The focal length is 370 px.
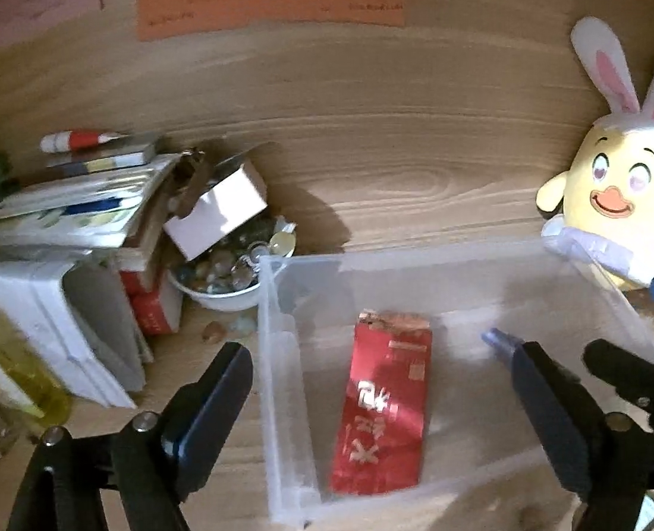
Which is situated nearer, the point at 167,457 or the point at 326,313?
the point at 167,457

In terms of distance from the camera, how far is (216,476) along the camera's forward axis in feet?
0.674

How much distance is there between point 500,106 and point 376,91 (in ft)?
0.405

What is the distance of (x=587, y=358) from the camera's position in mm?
130

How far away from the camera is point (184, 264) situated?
0.262 meters

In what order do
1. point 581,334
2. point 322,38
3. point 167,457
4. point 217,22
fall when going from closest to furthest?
point 167,457, point 217,22, point 322,38, point 581,334

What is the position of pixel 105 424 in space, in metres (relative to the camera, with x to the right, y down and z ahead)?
(-0.175, 0.122, 0.225)

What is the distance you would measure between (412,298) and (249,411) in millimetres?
151

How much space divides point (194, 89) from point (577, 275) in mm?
352

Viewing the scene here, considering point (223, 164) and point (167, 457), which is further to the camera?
point (223, 164)

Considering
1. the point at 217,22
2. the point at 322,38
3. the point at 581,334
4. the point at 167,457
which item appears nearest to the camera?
the point at 167,457

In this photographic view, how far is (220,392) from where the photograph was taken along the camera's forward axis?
0.093 m

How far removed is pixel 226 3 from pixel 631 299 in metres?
0.474

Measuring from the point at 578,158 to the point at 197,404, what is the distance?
39.2 centimetres

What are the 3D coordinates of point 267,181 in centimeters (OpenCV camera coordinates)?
(-5.4, -7.4, 31.7)

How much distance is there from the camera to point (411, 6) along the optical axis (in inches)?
8.86

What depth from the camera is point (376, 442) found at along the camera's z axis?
8.34 inches

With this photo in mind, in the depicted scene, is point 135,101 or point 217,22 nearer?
point 217,22

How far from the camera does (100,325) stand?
0.648ft

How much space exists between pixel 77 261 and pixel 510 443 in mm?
296

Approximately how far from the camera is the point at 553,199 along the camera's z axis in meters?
0.343

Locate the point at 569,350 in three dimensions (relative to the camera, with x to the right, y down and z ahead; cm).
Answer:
(20.8, 7.8, 26.1)

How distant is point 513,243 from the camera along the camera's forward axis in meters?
0.255
